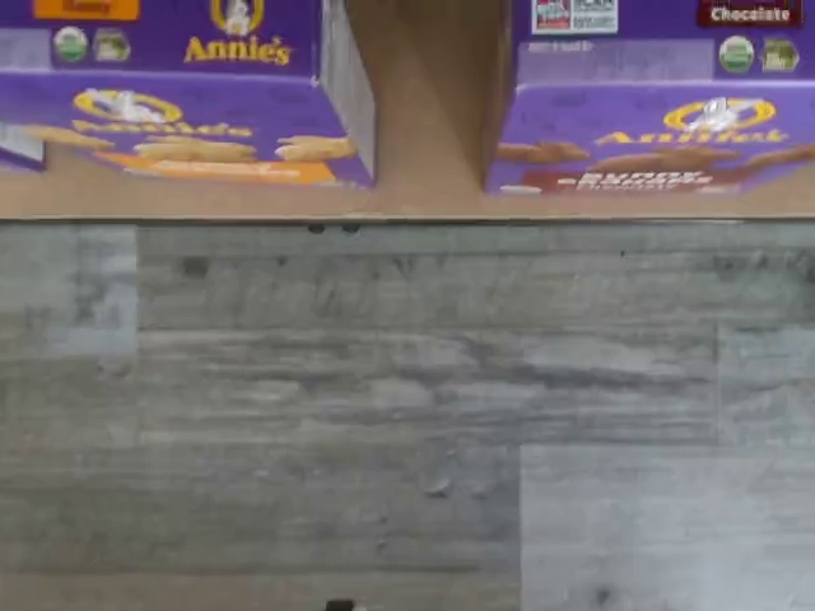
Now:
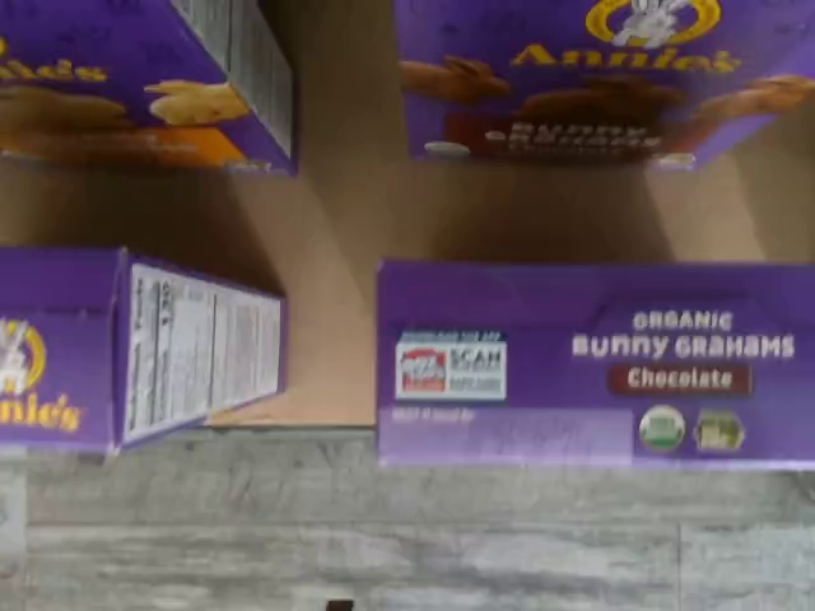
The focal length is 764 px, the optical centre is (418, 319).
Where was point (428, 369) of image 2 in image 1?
[557, 11]
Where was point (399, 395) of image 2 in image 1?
[534, 31]
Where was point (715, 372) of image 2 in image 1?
[776, 10]
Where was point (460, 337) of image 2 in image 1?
out of view
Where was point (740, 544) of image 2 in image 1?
[770, 343]
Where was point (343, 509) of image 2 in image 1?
[416, 316]
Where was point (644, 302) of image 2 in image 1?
out of view
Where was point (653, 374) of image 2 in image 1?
[730, 12]
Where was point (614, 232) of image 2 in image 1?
hidden
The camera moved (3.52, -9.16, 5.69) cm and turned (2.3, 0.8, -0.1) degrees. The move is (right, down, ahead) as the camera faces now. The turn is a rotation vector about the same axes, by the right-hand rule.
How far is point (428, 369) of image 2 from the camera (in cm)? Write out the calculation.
Match in image 1: (557, 11)
Lens distortion: small
Corrected for the turn = (557, 11) rotated by (-2.3, -0.8, 0.1) degrees = (544, 47)
Disparity in y = 47 - 369 = -322 px
Pixels from centre = 47 - 319 = -272 px
Depth = (focal length × move down - pixels from centre × move ahead) / disparity = (764 × (-9.16) - (-272) × 5.69) / (-322) = (-6998.24 - (-1547.68)) / (-322) = -5450.56 / (-322) = 16.9 cm
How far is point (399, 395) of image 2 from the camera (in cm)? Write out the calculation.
Match in image 1: (534, 31)
Lens distortion: small
Corrected for the turn = (534, 31) rotated by (-2.3, -0.8, 0.1) degrees = (522, 66)
Disparity in y = 66 - 395 = -329 px
Pixels from centre = 66 - 319 = -253 px
Depth = (focal length × move down - pixels from centre × move ahead) / disparity = (764 × (-9.16) - (-253) × 5.69) / (-329) = (-6998.24 - (-1439.57)) / (-329) = -5558.67 / (-329) = 16.9 cm
